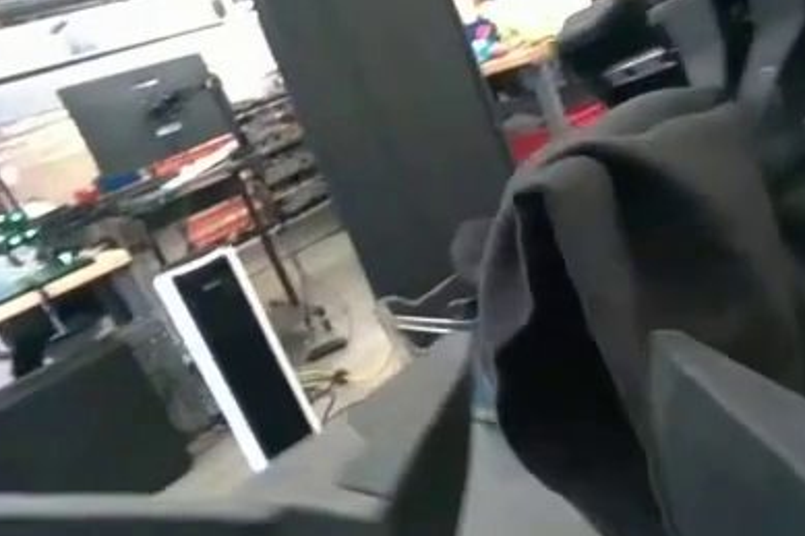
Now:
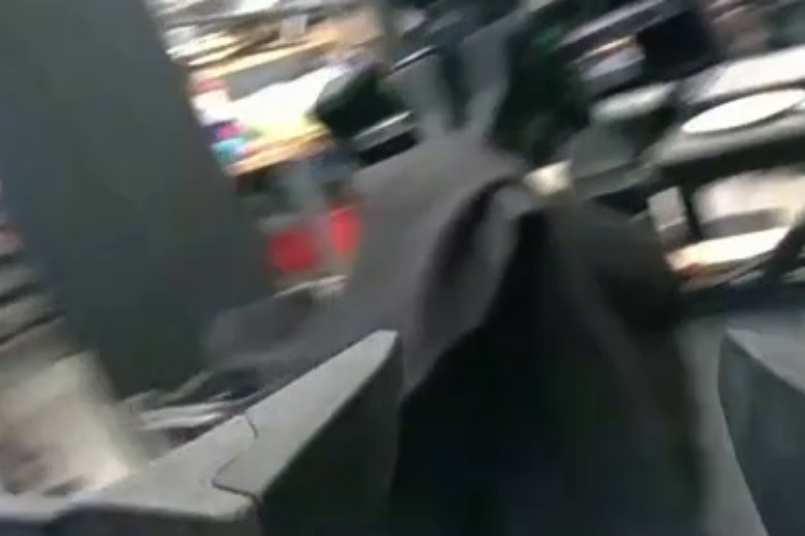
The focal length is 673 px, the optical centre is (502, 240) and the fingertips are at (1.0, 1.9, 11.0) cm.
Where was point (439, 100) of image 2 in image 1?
[714, 36]
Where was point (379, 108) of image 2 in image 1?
[636, 43]
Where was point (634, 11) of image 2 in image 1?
out of view
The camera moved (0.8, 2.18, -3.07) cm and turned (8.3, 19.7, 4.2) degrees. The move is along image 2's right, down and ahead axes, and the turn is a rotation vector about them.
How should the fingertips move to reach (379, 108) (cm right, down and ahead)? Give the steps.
Same point in image 1: (636, 43)
Lens distortion: small
Without the rotation = (636, 43) rotated by (-8.3, -19.7, -4.2) degrees = (391, 146)
Shift in y = 146 − 108 = 38 px
Pixels from centre = 146 − 240 = -94 px
Depth = (focal length × move down − pixels from centre × move ahead) ÷ shift = (673 × 2.18 − (-94) × (-3.07)) ÷ 38 = (1467.14 − 288.58) ÷ 38 = 1178.56 ÷ 38 = 31.0 cm
Right of the camera = (x − centre x) × depth ÷ focal length = (379 − 502) × 31.0 ÷ 673 = -5.7 cm
Down from the camera = (y − centre y) × depth ÷ focal length = (108 − 240) × 31.0 ÷ 673 = -6.1 cm
From the fingertips = (right, down, depth) − fingertips = (-5.7, -6.1, 31.0) − (1.0, 1.9, 11.0) = (-6.7, -8.0, 20.0) cm
Between the fingers? no
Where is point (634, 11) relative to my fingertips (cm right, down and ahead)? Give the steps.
Same point in image 1: out of view, so can't triangulate
Depth ≈ 25.3 cm
Right of the camera = (x − centre x) × depth ÷ focal length = (634 − 502) × 25.3 ÷ 673 = 5.0 cm
Down from the camera = (y − centre y) × depth ÷ focal length = (11 − 240) × 25.3 ÷ 673 = -8.6 cm
From the fingertips = (right, down, depth) − fingertips = (5.0, -8.6, 25.3) − (1.0, 1.9, 11.0) = (4.0, -10.5, 14.3) cm
Between the fingers? no
